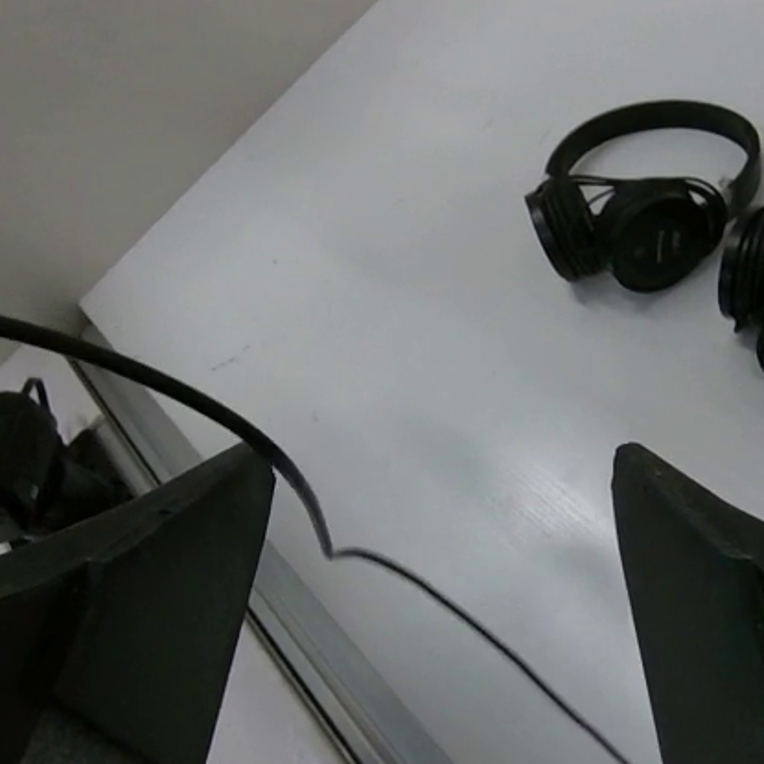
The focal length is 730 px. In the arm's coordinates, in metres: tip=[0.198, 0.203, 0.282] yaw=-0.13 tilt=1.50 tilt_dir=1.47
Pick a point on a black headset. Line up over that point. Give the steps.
Black headset: pixel (658, 223)
Where the gripper would land: (685, 701)
Offset right in the picture: about 0.038 m (measured parallel to the ground, though from here the point appears left of the landing spot)
Offset up in the picture: about 0.254 m
Picture right, in the arm's axes = (cos(yaw), sin(yaw)) = (cos(-0.13), sin(-0.13)) = (0.992, -0.130)
Picture up, in the arm's axes = (-sin(yaw), cos(yaw)) = (0.130, 0.992)
Move = offset right * picture right + offset up * picture up = 0.038 * (0.992, -0.130) + 0.254 * (0.130, 0.992) = (0.071, 0.247) m
New position = tip + move = (0.198, 0.203) + (0.071, 0.247) = (0.269, 0.450) m
Length of the move = sqrt(0.071^2 + 0.247^2) = 0.257 m
Lined up before the move (within 0.02 m)? 0.257 >= 0.02, so no
